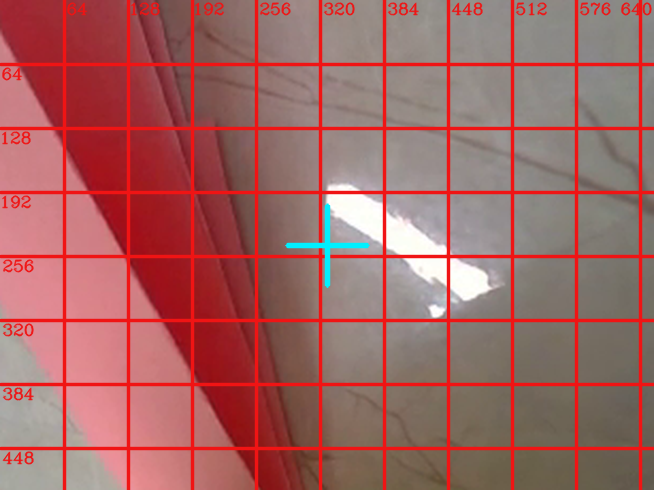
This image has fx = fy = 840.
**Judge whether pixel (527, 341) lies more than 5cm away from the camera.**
yes

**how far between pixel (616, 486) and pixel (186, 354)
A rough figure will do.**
approximately 4cm

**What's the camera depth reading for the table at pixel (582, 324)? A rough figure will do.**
approximately 6cm

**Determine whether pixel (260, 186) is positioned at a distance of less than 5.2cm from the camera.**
no

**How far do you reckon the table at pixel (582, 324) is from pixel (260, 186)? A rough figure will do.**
approximately 3cm

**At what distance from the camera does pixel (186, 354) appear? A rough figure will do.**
approximately 8cm

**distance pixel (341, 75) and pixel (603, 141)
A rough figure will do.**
approximately 2cm

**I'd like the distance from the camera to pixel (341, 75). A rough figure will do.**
approximately 6cm

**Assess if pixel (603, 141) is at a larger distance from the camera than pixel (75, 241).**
no

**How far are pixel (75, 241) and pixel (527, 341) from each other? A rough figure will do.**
approximately 4cm

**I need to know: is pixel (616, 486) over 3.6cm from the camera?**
yes

